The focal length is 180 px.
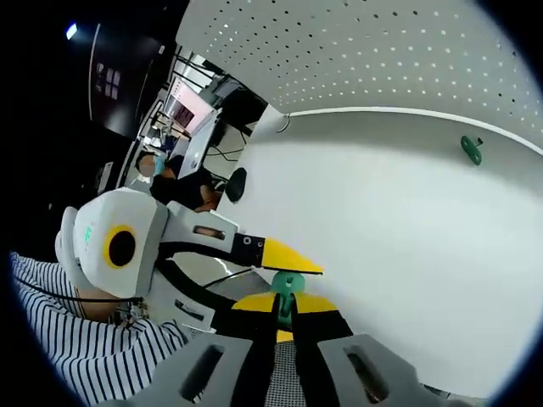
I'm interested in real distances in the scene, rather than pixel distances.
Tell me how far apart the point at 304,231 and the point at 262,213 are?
0.124 metres

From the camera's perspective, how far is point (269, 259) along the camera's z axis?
120 mm

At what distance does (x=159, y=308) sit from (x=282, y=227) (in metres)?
0.260

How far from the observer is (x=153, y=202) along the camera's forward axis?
0.328 feet

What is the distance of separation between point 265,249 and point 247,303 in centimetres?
4.3

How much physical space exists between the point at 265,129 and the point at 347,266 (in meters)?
0.456

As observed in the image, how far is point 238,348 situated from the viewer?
48mm

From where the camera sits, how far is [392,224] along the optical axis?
20.4cm

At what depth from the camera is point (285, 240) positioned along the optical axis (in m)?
0.322

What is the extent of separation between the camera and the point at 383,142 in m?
0.241

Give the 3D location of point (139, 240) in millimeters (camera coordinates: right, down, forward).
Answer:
(-92, 21, 87)

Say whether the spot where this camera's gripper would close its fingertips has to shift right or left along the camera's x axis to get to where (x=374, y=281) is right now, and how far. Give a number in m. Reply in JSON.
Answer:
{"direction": "right", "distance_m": 0.108}

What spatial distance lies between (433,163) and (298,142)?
28.4 centimetres

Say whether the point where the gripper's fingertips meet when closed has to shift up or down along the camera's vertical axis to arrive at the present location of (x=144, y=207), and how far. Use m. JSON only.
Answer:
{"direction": "up", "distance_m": 0.056}

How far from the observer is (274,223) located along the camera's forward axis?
1.168 feet

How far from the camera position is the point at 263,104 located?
7.447ft

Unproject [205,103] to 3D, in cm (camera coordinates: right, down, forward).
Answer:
(-28.5, -38.9, 54.2)

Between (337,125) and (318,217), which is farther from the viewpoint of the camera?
(337,125)

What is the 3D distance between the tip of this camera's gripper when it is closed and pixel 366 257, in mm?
134

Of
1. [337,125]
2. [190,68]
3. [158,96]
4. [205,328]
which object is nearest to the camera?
[205,328]

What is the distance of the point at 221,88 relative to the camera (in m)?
2.274

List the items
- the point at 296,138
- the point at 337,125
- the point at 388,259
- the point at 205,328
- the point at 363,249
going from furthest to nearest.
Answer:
the point at 296,138, the point at 337,125, the point at 363,249, the point at 388,259, the point at 205,328

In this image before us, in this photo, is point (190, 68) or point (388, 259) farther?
point (190, 68)

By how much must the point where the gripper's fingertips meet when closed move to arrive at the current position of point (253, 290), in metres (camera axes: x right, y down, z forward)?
(-0.069, 0.107, 0.197)

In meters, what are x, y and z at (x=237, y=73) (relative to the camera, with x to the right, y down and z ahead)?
(-0.101, -0.307, 0.315)

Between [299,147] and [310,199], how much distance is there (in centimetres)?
13.4

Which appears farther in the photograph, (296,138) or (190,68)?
(190,68)
